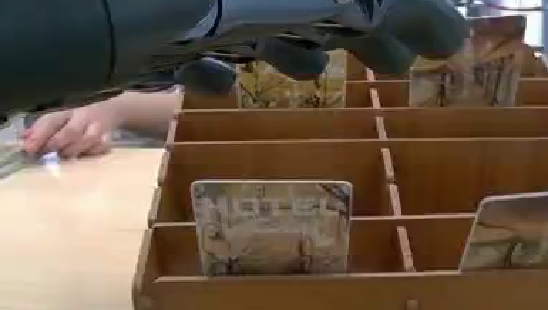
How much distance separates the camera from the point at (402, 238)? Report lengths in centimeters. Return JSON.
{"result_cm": 21.9}
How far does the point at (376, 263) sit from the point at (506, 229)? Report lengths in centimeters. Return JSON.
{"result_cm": 5.7}
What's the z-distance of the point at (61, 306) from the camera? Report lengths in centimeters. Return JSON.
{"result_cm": 33.3}
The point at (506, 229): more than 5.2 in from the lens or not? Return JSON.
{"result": true}
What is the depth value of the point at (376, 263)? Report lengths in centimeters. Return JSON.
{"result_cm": 22.9}
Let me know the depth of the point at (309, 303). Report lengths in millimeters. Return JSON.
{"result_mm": 206}
